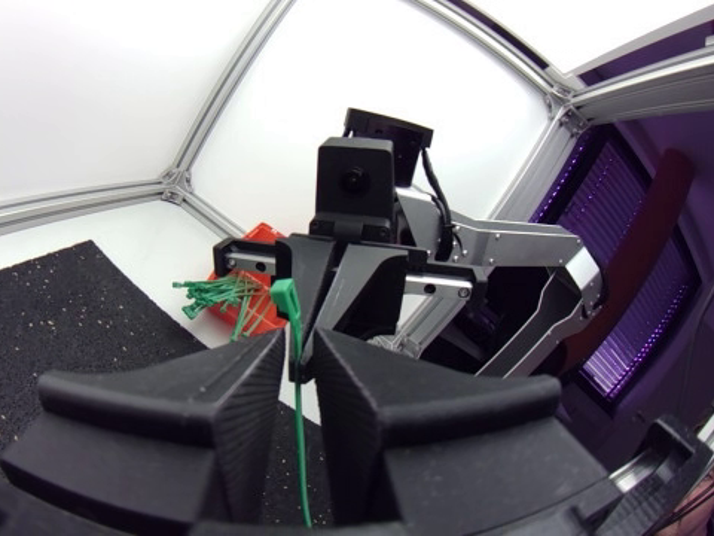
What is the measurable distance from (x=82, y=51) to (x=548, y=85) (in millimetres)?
927

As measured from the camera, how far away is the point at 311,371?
0.119 metres

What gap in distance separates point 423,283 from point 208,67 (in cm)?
72.7

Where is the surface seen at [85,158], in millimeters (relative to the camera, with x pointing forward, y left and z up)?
(443, 487, 196)

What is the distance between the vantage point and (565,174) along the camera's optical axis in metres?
2.341

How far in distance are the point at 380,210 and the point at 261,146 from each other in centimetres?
64.7

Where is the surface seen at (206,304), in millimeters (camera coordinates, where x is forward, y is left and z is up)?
(429, 205, -53)

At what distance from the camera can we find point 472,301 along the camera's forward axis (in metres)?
0.188

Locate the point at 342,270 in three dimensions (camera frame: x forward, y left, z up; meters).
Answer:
(0.157, 0.006, -0.001)

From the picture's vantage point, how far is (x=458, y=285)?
18.3 cm

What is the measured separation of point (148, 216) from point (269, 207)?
293 millimetres

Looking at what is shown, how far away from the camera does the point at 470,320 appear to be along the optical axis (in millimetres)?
1718

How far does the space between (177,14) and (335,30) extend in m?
0.373

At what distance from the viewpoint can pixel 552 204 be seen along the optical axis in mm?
2382

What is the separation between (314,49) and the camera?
666mm

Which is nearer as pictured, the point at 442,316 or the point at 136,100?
the point at 136,100

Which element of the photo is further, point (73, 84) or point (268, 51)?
point (268, 51)

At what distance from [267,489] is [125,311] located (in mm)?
305

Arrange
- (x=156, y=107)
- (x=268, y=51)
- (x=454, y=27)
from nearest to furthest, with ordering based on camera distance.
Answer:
(x=156, y=107) < (x=454, y=27) < (x=268, y=51)

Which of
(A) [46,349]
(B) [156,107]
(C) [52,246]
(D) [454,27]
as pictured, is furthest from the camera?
(D) [454,27]

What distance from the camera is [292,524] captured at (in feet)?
0.991

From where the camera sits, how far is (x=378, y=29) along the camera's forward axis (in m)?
0.640

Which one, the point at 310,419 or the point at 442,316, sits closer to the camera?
the point at 310,419
